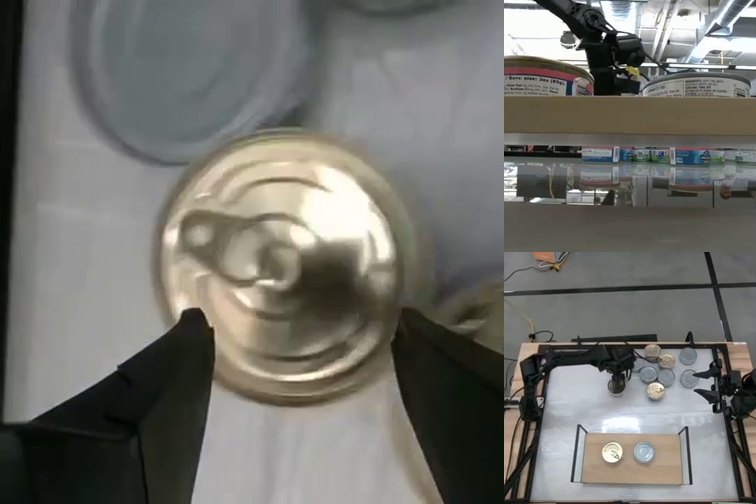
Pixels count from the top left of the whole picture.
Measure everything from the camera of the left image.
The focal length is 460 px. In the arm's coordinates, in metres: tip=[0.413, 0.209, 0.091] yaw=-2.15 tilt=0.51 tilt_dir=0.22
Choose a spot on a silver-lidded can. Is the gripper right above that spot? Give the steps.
Silver-lidded can: at (186, 71)
Going straight down, the gripper lands at: (321, 324)
Error right in the picture ≈ -0.049 m
Error up in the picture ≈ 0.083 m
Picture right, in the arm's axes = (cos(yaw), sin(yaw)) = (cos(-2.15), sin(-2.15)) = (-0.547, -0.837)
Picture up, in the arm's axes = (-sin(yaw), cos(yaw)) = (0.837, -0.547)
Move = error right × picture right + error up × picture up = -0.049 × (-0.547, -0.837) + 0.083 × (0.837, -0.547) = (0.096, -0.004) m
Target = tip + move = (0.413, 0.209) + (0.096, -0.004) = (0.509, 0.205) m
Length of the move = √(0.096² + (-0.004)²) = 0.096 m
Lined up (within 0.02 m)? 0.096 ≥ 0.02, so no
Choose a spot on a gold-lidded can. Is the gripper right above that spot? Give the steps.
Gold-lidded can: at (284, 267)
Going straight down, the gripper lands at: (321, 324)
Error right in the picture ≈ -0.010 m
Error up in the picture ≈ 0.016 m
Picture right, in the arm's axes = (cos(yaw), sin(yaw)) = (cos(-2.15), sin(-2.15)) = (-0.547, -0.837)
Picture up, in the arm's axes = (-sin(yaw), cos(yaw)) = (0.837, -0.547)
Move = error right × picture right + error up × picture up = -0.010 × (-0.547, -0.837) + 0.016 × (0.837, -0.547) = (0.019, 0.000) m
Target = tip + move = (0.413, 0.209) + (0.019, 0.000) = (0.432, 0.209) m
Length of the move = √(0.019² + 0.000²) = 0.019 m
Lined up (within 0.02 m)? 0.019 < 0.02, so yes
